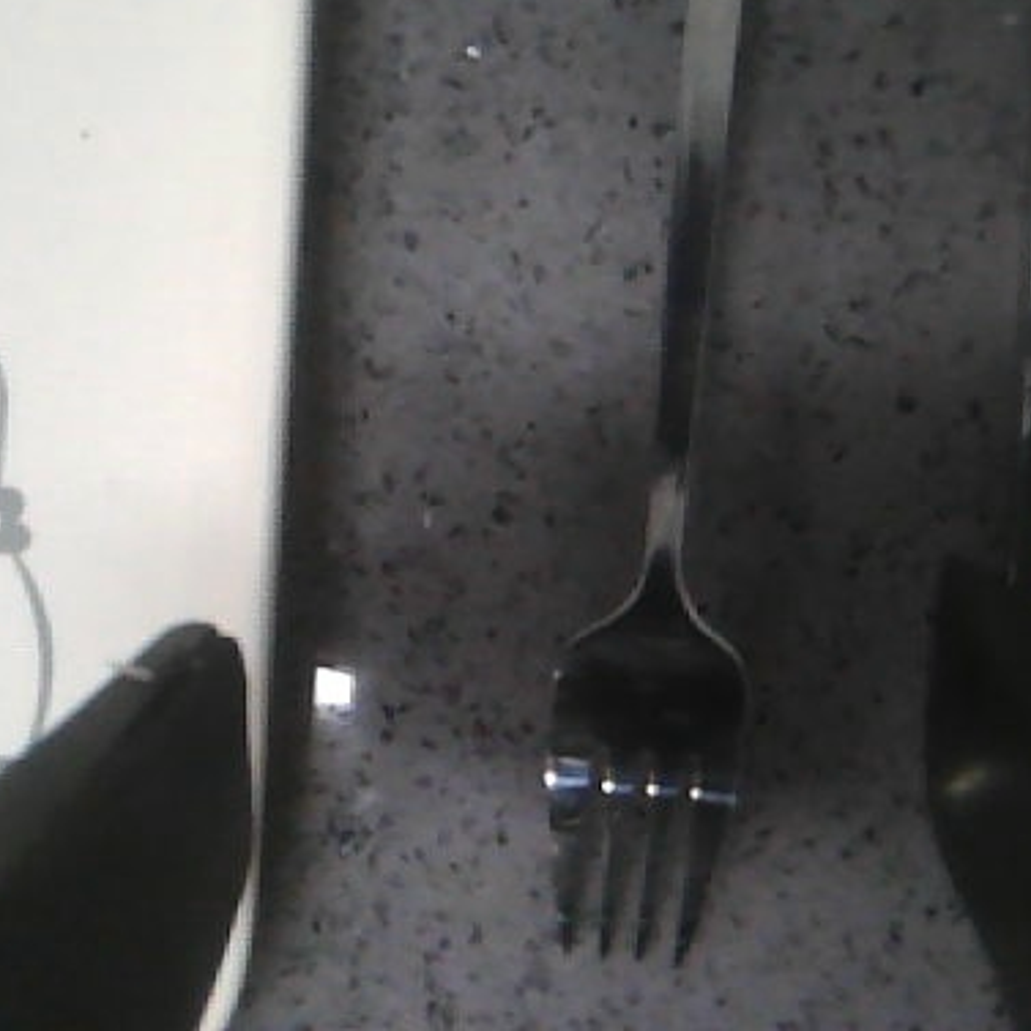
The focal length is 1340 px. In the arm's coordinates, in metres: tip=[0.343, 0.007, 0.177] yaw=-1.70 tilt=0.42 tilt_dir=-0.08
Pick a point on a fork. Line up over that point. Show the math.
Fork: at (649, 709)
Where the gripper would land: (612, 617)
Offset right in the picture ≈ 0.005 m
Offset up in the picture ≈ -0.012 m
Picture right, in the arm's axes = (cos(yaw), sin(yaw)) = (cos(-1.70), sin(-1.70)) = (-0.129, -0.992)
Picture up, in the arm's axes = (-sin(yaw), cos(yaw)) = (0.992, -0.129)
Move = offset right × picture right + offset up × picture up = 0.005 × (-0.129, -0.992) + (-0.012) × (0.992, -0.129) = (-0.013, -0.003) m
New position = tip + move = (0.343, 0.007) + (-0.013, -0.003) = (0.330, 0.004) m
Length of the move = √((-0.013)² + (-0.003)²) = 0.013 m
Already lined up (within 0.02 m)? 0.013 < 0.02, so yes
